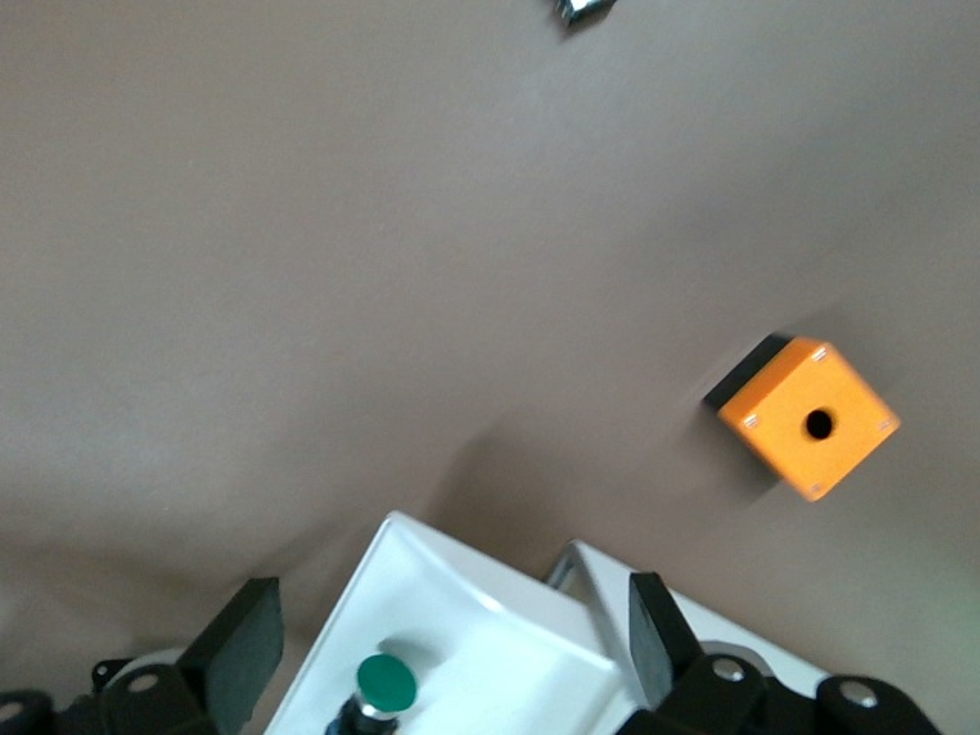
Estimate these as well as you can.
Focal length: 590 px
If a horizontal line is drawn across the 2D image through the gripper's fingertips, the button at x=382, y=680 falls below it.
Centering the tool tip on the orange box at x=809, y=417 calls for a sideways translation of 21.2 centimeters right.
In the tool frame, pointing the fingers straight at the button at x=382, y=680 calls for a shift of 5.2 centimeters left and 14.0 centimeters down.
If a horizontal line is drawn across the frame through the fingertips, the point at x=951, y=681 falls below it.
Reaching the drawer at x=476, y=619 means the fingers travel 0.2 centimeters right, 11.4 centimeters down and 18.3 centimeters forward.
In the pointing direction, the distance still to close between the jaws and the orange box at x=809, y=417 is 20.7 centimeters.
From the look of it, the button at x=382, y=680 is 34.0 centimeters from the camera.
